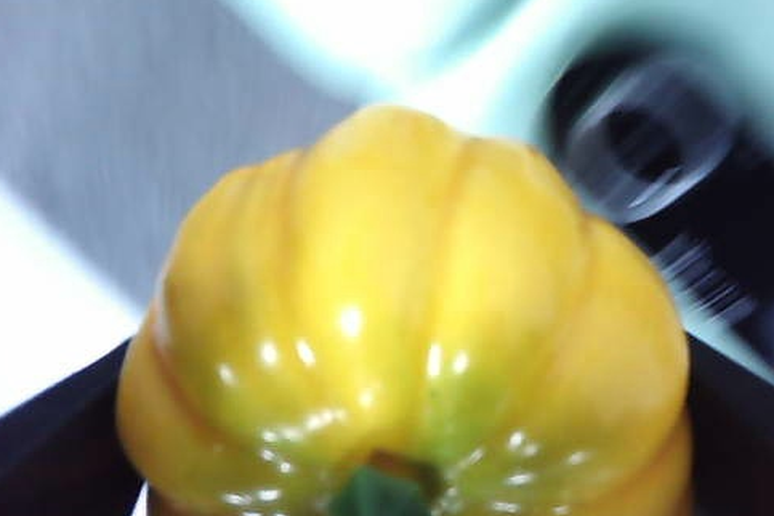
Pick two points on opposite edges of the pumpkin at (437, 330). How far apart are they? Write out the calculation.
True size ≈ 6.9 cm
Endpoints: (140, 330), (683, 330)
Size in pixels = 683 - 140 = 543 px
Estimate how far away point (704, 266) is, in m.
0.205
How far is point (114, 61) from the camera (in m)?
0.285
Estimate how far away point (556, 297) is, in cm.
8.1
